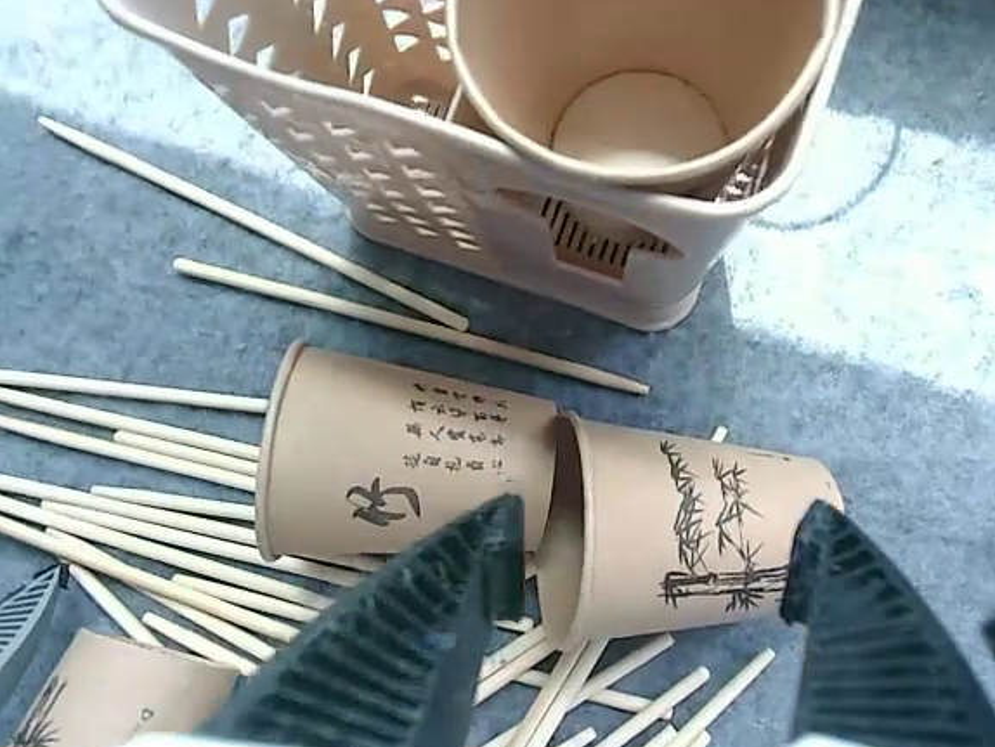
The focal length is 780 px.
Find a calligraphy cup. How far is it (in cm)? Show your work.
Pixel: (404, 456)
Edges: (262, 447), (551, 488)
Size in the image = sqrt((551 - 262)**2 + (488 - 447)**2) = 292 px
Physical size ~ 8.6 cm
Depth = focal length * physical size / size in the image = 780 * 8.6 / 292 = 23.0 cm
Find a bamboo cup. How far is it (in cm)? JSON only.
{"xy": [694, 526], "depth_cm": 22.7}
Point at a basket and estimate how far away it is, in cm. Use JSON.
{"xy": [311, 59], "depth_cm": 24.1}
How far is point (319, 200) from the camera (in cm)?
31.2
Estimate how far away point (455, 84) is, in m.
0.295
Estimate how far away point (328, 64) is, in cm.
25.2
